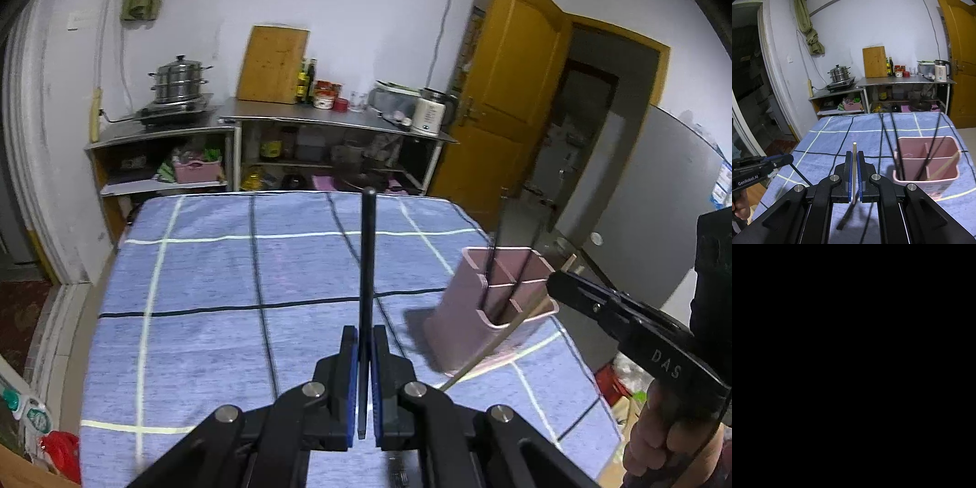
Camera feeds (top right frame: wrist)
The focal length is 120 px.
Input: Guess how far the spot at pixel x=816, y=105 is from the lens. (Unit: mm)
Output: roughly 1537 millimeters
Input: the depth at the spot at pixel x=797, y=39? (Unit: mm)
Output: roughly 1126 millimeters
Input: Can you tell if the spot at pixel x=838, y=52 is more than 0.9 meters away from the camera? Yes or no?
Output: yes
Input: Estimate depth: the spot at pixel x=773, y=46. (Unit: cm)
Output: roughly 83.0 centimeters
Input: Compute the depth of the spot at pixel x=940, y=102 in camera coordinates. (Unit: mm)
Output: roughly 1220 millimeters
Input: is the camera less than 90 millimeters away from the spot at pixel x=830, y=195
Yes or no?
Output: yes
